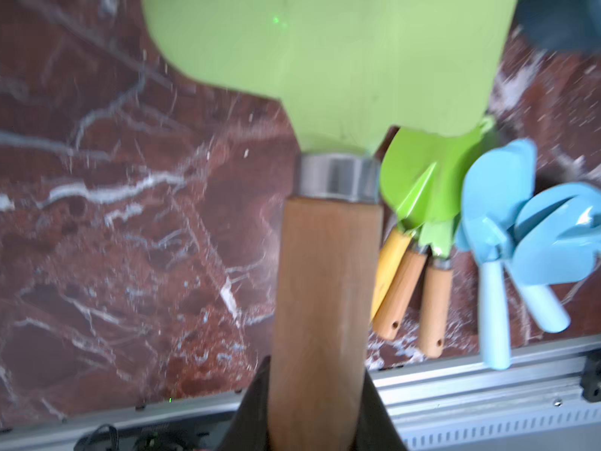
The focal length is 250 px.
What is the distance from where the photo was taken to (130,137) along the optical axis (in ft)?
0.67

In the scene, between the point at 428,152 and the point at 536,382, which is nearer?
the point at 428,152

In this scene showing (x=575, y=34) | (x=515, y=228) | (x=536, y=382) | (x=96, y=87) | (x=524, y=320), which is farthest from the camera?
(x=536, y=382)

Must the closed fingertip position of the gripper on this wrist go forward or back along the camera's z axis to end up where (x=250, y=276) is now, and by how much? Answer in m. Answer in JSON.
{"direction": "forward", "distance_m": 0.151}

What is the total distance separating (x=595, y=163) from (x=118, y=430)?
0.56m

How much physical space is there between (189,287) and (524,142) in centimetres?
30.6

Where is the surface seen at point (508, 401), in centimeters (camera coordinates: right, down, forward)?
(25.6, 20.2, 29.7)

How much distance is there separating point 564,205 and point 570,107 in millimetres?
75

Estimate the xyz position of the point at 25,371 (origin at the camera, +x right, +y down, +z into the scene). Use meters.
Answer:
(-0.294, 0.146, 0.286)

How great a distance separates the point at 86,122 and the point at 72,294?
155 mm

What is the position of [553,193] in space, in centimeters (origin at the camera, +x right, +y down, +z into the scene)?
(21.3, -2.5, 20.1)

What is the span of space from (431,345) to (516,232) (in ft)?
0.40

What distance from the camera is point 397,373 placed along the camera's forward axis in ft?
0.94

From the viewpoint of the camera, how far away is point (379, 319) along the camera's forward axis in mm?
228

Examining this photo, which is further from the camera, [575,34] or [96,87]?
[96,87]

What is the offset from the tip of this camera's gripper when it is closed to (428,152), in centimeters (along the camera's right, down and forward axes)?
(8.8, -10.0, 8.4)

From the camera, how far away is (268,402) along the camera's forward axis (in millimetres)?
66

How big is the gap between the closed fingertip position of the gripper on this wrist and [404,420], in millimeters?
305

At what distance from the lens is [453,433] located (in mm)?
317

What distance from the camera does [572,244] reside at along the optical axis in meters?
0.21

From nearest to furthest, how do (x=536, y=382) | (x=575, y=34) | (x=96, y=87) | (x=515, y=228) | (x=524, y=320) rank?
(x=575, y=34), (x=96, y=87), (x=515, y=228), (x=524, y=320), (x=536, y=382)

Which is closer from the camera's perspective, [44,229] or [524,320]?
[44,229]

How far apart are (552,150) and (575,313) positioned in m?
0.18

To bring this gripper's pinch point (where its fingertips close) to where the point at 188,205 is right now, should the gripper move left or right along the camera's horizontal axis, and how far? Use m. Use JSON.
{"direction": "left", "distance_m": 0.101}

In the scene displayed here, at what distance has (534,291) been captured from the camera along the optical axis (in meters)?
0.23

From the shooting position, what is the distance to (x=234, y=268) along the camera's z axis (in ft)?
0.80

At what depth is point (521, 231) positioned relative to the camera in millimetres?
214
